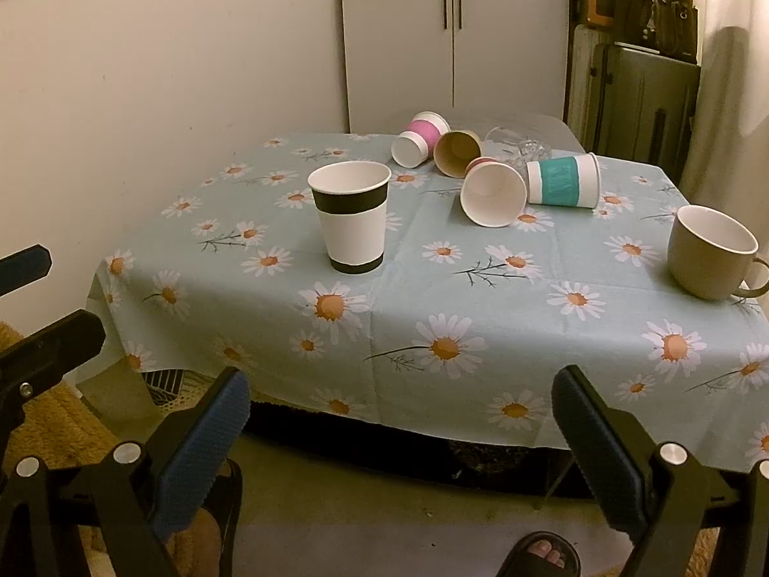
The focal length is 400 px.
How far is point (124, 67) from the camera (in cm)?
64.3
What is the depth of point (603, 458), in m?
0.074
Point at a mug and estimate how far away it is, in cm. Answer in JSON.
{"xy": [714, 252], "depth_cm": 28.2}
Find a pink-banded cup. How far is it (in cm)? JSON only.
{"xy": [419, 138], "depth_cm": 58.4}
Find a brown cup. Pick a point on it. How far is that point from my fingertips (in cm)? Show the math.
Where the fingertips would meet: at (401, 374), depth ≈ 12.9 cm
Brown cup: at (458, 151), depth ≈ 56.6 cm
Forward = object depth - fingertip depth = 56.6 - 12.9 = 43.7 cm
Right of the fingertips ≈ 8.7 cm
Down from the fingertips ≈ -20.3 cm
Distance = √(forward² + right² + down²) = √(43.7² + 8.7² + (-20.3)²) = 49.0 cm
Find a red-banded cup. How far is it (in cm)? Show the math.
Location: (493, 192)
Edge pixels: (461, 186), (526, 203)
Span in pixels = √((526 - 461)² + (203 - 186)²) = 67 px
Real span ≈ 7.6 cm
Distance = focal length × real span / span in pixels = 400 × 7.6 / 67 = 45.4 cm
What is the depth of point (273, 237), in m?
0.444
